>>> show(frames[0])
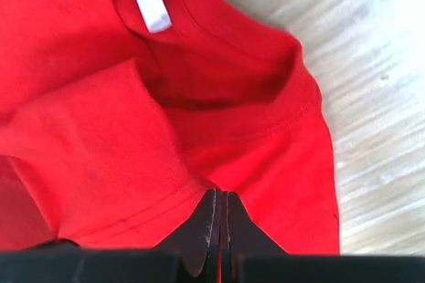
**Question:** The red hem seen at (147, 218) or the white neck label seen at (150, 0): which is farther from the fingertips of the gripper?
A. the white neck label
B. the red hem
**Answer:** A

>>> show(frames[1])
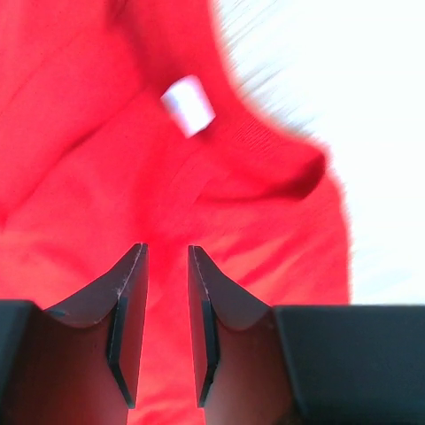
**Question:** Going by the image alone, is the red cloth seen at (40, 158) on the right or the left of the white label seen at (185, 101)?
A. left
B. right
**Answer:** A

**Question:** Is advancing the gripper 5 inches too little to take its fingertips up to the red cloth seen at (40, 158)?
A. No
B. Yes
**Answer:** A

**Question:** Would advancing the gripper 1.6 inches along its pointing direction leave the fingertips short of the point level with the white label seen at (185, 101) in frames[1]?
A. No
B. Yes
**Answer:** B

